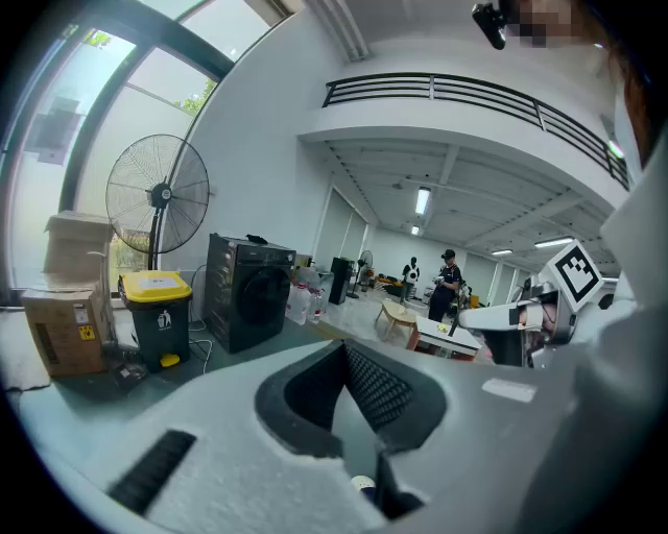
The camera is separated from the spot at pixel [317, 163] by 94 in.
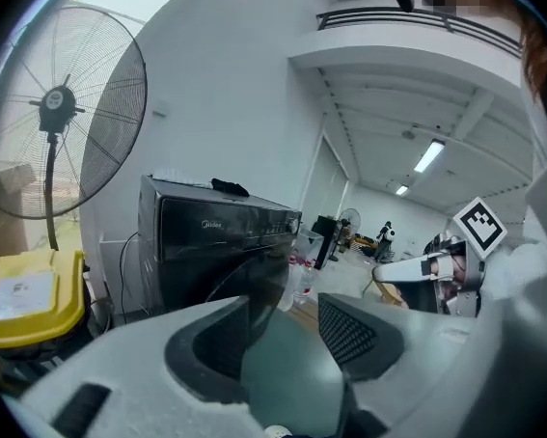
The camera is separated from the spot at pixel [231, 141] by 43 in.
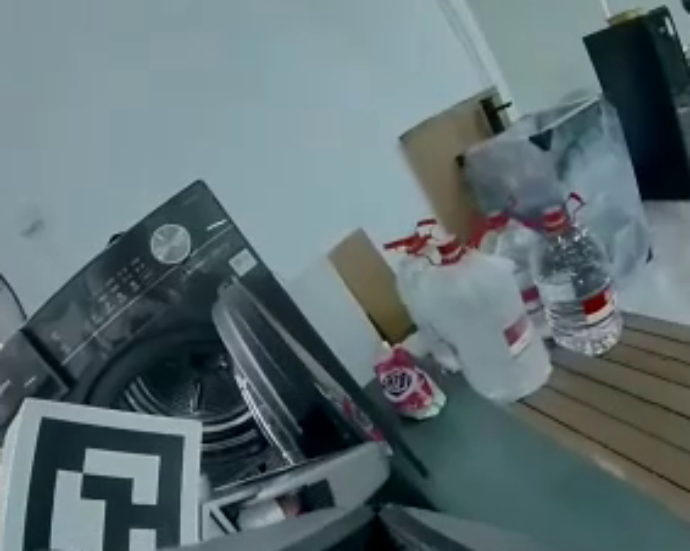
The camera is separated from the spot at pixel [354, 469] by 7 in.
